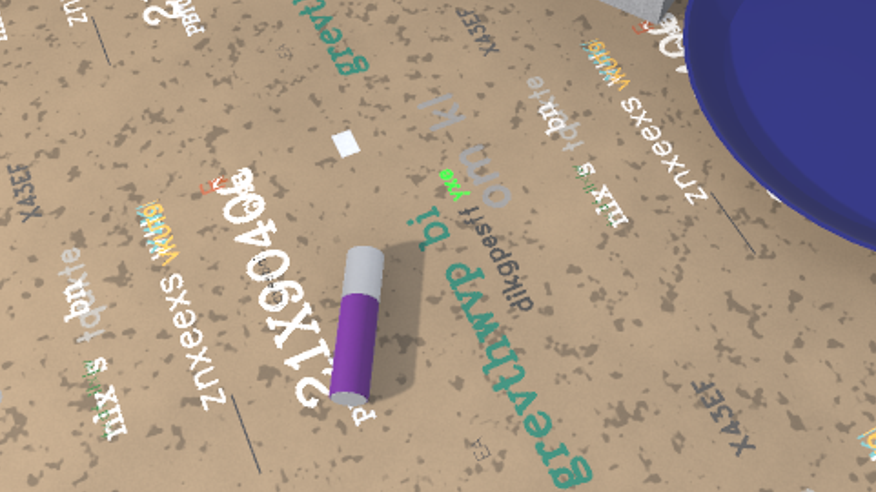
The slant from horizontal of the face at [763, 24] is 0°.
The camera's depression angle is 59°.
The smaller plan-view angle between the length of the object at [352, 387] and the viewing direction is 7°.
